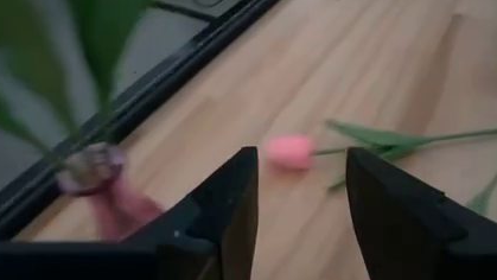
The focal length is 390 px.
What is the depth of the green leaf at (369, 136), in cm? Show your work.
Real size: about 7.9 cm
Opposite edges: (334, 130), (416, 145)
Apparent size = sqrt((416 - 334)^2 + (145 - 130)^2) = 83 px
Depth = focal length * real size / apparent size = 390 * 7.9 / 83 = 37.1 cm
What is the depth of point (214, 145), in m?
0.398
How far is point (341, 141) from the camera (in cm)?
38.7
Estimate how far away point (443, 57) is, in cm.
46.9
